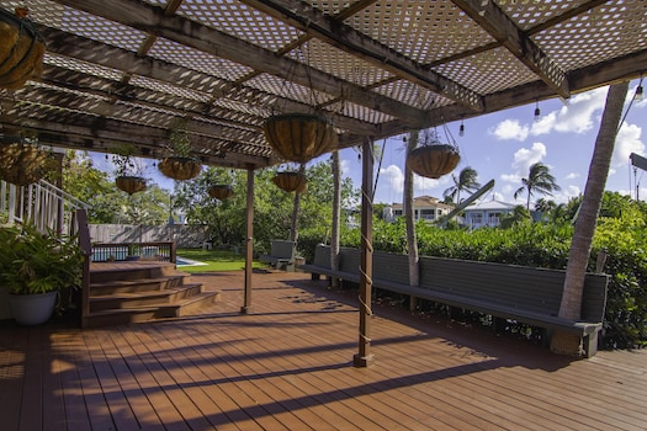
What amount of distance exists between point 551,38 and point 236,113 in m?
3.03

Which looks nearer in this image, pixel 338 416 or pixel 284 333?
pixel 338 416

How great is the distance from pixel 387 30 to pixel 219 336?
3657 millimetres

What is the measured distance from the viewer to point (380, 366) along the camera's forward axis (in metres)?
3.62

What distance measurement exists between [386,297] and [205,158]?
12.8 ft

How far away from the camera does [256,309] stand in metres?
5.95

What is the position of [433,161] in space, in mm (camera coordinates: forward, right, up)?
(3423, 968, 470)

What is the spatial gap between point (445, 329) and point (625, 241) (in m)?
2.27

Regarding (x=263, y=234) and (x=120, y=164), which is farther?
(x=263, y=234)

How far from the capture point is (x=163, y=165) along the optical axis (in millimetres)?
4810

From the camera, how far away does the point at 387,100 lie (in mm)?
3580

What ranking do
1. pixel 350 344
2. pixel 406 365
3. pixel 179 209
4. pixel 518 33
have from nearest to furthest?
1. pixel 518 33
2. pixel 406 365
3. pixel 350 344
4. pixel 179 209

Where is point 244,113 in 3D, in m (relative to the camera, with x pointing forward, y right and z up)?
(4.36, -0.87, 1.12)

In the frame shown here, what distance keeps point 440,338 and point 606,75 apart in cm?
312

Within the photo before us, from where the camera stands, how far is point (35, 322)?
4.85m

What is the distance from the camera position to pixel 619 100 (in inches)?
148

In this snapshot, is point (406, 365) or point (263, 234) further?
point (263, 234)

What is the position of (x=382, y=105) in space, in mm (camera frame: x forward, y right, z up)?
(3533, 537, 995)

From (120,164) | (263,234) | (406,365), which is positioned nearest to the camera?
(406,365)

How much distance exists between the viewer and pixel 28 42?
1558 millimetres

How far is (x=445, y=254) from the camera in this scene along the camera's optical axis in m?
6.26

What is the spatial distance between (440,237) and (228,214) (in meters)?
11.1

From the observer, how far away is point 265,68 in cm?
273
